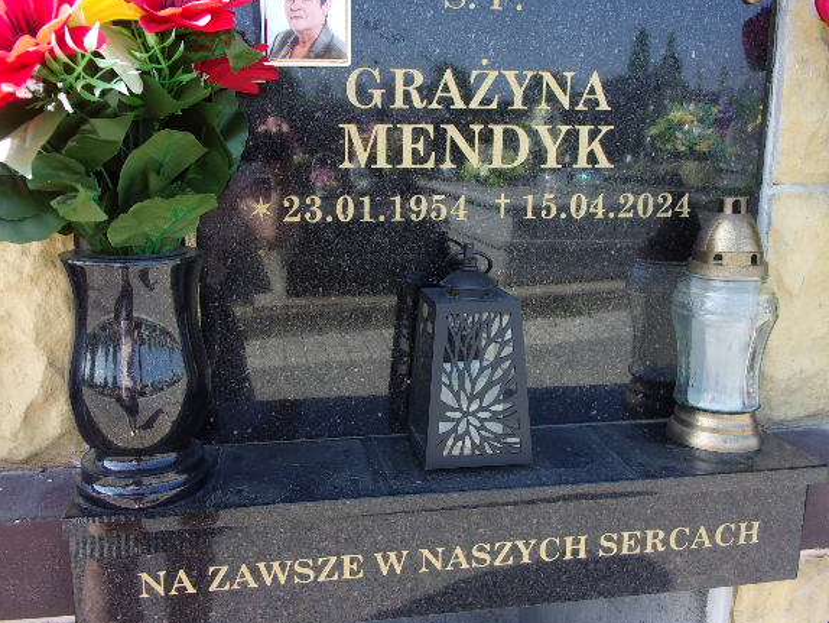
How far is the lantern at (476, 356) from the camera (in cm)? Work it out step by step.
Opposite edges: (465, 243), (480, 468)
Physical size ~ 18.5 cm
Size in the image = sqrt((480 - 465)**2 + (468 - 243)**2) = 225 px
Focal length ~ 750 px
Distance from the camera = focal length * physical size / size in the image = 750 * 18.5 / 225 = 61.7 cm
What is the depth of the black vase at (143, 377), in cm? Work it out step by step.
Opposite edges: (132, 258), (145, 508)
Physical size ~ 18.6 cm
Size in the image = sqrt((145 - 132)**2 + (508 - 258)**2) = 250 px
Distance from the camera = focal length * physical size / size in the image = 750 * 18.6 / 250 = 55.8 cm
